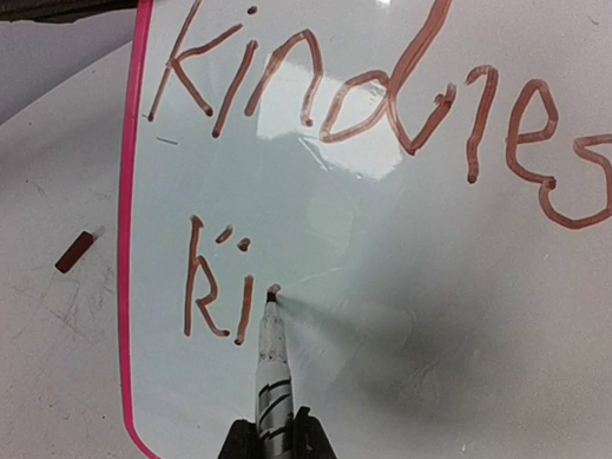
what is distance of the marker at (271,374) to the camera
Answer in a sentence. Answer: The marker at (271,374) lies at roughly 102 mm from the camera.
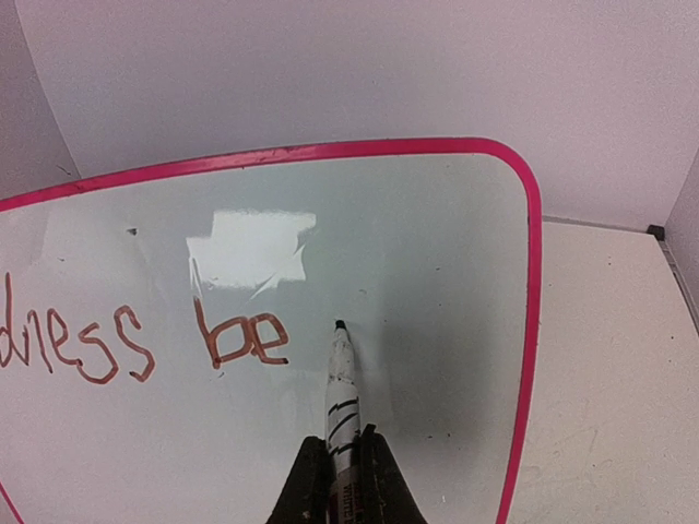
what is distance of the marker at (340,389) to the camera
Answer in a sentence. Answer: The marker at (340,389) lies at roughly 109 mm from the camera.
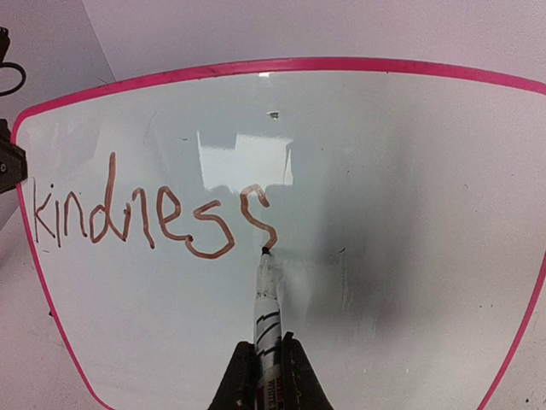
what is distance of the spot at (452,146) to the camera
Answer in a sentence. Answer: The spot at (452,146) lies at roughly 112 mm from the camera.
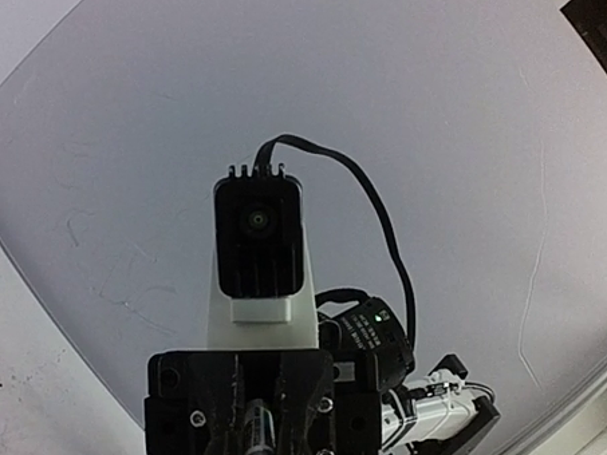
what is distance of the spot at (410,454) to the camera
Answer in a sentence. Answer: The spot at (410,454) lies at roughly 458 mm from the camera.
